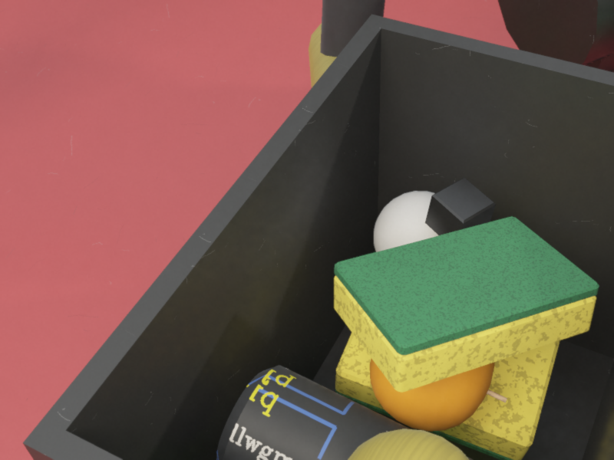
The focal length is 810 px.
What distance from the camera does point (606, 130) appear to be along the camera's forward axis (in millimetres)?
429

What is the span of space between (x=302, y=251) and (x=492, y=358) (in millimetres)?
134

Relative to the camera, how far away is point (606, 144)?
1.426 ft

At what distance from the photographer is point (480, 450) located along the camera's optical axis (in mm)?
451

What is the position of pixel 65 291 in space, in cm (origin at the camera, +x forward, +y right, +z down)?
(62.0, -18.6, 4.8)

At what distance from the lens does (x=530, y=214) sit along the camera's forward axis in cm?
49.6

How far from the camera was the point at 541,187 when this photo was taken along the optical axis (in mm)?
477

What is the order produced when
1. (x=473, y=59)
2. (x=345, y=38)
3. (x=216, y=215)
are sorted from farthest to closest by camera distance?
(x=345, y=38) > (x=473, y=59) > (x=216, y=215)

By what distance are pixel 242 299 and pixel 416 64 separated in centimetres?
17.1

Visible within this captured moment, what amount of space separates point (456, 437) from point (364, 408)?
0.091 metres

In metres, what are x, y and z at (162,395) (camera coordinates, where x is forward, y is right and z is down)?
(0.353, -0.063, 0.073)

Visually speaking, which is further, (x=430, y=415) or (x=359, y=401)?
(x=359, y=401)

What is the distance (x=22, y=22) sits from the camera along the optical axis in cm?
87.9

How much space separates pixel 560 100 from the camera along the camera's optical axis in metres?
0.429

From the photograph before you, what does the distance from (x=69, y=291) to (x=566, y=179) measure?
14.79 inches

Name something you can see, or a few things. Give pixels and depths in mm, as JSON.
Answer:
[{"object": "sponge", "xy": [461, 300], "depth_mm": 358}, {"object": "block", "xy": [458, 208], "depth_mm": 426}]

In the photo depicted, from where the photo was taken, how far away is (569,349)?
558 millimetres
